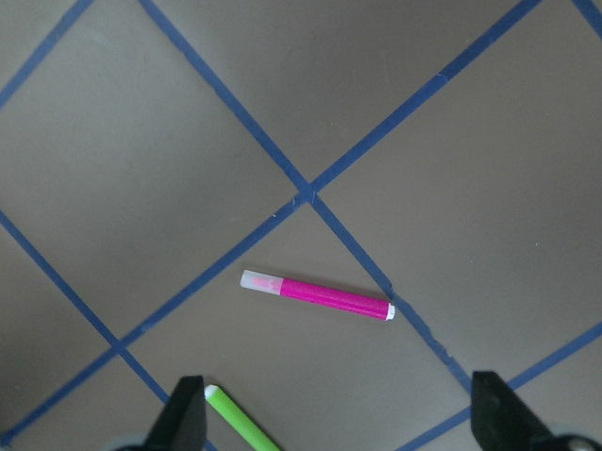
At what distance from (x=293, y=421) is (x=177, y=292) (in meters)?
0.162

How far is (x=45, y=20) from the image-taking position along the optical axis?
14.45 inches

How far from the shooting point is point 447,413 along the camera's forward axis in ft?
1.266

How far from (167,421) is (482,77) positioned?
31.4 centimetres

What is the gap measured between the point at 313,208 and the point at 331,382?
16.1 cm

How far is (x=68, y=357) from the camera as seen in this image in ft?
1.430

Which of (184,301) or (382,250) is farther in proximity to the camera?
(184,301)

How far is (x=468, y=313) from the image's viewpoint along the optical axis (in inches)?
14.34

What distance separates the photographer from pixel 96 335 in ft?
1.396

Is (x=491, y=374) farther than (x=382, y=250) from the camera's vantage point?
No

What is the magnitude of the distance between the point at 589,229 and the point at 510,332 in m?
0.102

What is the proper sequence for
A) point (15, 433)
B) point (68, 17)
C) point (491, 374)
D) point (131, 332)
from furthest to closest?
point (15, 433)
point (131, 332)
point (68, 17)
point (491, 374)

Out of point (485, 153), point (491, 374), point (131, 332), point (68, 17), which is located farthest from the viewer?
point (131, 332)

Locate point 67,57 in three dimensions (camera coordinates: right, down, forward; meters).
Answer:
(-0.198, -0.143, 0.371)

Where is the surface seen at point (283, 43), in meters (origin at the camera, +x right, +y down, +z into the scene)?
(-0.014, -0.141, 0.342)

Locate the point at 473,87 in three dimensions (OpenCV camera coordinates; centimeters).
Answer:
(12.9, -10.3, 32.7)

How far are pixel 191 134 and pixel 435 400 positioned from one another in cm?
31.2

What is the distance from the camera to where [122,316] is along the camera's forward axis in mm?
416

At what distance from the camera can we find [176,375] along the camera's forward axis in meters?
0.421

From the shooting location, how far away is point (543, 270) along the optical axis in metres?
0.348

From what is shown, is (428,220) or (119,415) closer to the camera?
(428,220)

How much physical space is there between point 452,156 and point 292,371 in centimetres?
23.3

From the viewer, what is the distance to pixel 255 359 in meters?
0.404
